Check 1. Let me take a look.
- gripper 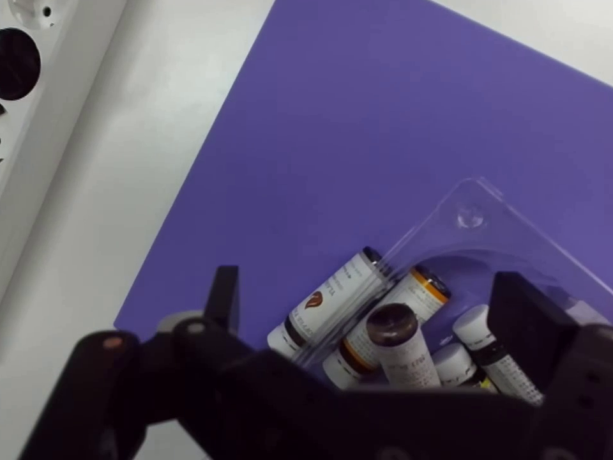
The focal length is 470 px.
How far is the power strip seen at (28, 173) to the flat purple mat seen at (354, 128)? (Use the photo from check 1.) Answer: 19.7 centimetres.
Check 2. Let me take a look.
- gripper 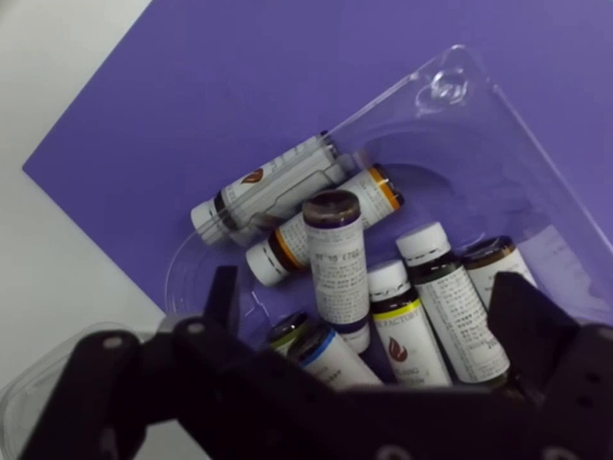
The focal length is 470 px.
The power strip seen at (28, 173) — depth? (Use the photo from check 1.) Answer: 27.6 centimetres.
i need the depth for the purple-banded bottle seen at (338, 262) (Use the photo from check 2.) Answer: 19.7 centimetres.
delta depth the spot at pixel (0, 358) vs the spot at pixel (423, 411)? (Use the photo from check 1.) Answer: 22.8 centimetres.
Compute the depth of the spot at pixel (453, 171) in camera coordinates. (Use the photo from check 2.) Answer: 23.0 centimetres.
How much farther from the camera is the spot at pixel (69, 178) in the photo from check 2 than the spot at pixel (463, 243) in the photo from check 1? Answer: 5.0 centimetres.
